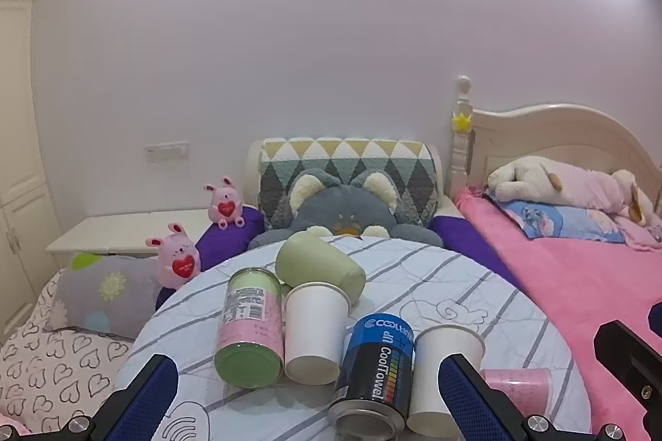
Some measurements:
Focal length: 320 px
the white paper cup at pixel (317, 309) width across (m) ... 0.05
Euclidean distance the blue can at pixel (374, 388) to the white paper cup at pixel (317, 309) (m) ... 0.10
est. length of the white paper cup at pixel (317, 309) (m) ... 0.10
